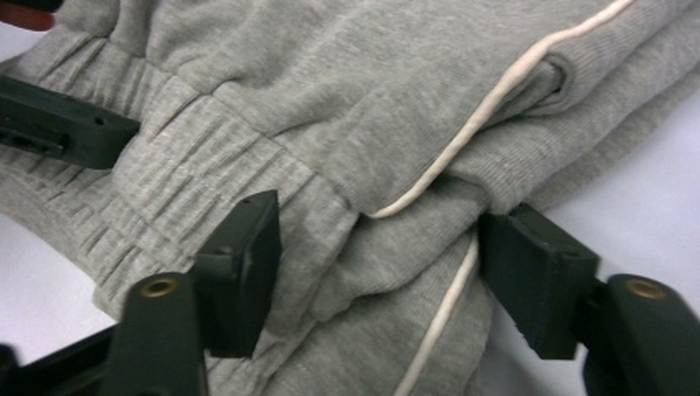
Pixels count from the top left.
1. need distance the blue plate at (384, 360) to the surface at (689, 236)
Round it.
I can't answer that: there isn't a blue plate in the photo.
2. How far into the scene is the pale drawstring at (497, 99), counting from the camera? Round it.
7 cm
